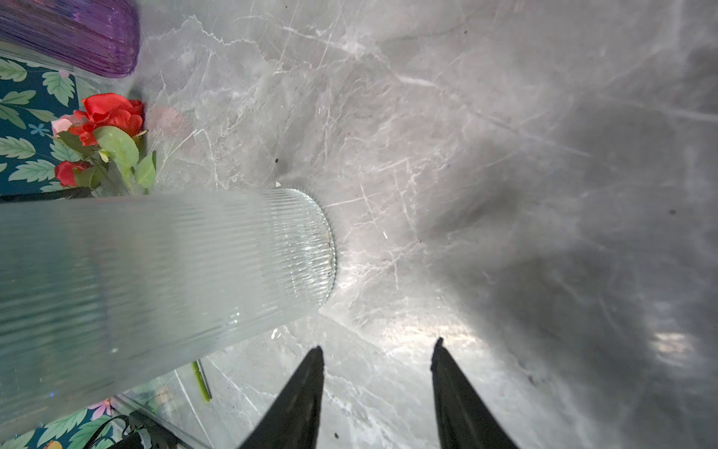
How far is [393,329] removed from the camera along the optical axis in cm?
14.2

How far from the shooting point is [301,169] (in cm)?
17.5

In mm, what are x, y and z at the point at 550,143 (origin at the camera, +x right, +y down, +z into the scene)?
(67, -26, 97)

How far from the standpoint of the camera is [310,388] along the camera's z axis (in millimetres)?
76

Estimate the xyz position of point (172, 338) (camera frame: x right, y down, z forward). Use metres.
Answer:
(-0.080, 0.045, 0.100)

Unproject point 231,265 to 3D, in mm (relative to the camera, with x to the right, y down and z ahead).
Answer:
(-66, 21, 115)

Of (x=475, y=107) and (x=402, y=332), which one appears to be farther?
(x=402, y=332)

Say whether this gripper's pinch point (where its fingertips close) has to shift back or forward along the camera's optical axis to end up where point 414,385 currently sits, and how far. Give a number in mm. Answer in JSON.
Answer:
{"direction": "forward", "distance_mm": 42}

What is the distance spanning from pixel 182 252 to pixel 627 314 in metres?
0.17

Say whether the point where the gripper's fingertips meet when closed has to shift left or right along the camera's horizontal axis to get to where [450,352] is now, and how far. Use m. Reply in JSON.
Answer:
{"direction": "right", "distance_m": 0.038}

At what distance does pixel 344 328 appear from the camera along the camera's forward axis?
0.16m

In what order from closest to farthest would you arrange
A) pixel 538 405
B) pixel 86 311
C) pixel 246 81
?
pixel 86 311 → pixel 538 405 → pixel 246 81

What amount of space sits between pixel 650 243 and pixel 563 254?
0.94 inches

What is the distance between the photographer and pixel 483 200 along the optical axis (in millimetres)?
112

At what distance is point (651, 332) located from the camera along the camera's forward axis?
0.09 m

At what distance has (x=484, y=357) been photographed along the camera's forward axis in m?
0.12

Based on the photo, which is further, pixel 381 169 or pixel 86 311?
pixel 381 169

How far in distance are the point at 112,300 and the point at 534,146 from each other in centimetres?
16.2

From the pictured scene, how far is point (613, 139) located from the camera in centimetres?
8.7

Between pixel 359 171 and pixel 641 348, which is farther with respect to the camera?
pixel 359 171

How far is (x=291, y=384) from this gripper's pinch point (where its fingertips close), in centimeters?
3.2

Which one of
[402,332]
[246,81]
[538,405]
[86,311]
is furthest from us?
[246,81]

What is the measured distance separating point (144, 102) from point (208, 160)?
0.646 feet

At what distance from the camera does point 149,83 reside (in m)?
0.33

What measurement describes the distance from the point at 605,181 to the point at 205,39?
0.32 metres

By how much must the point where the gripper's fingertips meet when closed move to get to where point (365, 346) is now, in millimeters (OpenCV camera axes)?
(-5, 24, 59)

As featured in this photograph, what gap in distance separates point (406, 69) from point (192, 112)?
0.821 feet
